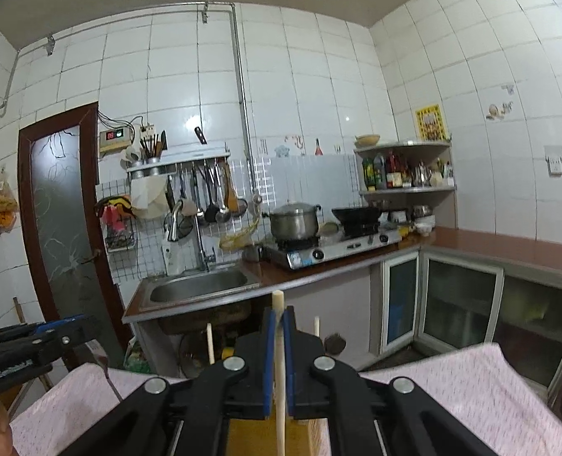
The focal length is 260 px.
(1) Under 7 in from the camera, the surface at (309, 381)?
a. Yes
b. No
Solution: a.
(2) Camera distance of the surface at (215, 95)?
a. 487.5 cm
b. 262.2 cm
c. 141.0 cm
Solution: c.
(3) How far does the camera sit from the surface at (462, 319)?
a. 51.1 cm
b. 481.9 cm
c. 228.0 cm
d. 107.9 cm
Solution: d.
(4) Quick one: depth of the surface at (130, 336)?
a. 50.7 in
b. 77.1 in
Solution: a.
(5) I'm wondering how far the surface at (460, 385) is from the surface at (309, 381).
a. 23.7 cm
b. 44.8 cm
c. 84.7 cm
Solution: b.
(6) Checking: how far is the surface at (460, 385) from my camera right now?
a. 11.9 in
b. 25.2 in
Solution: a.
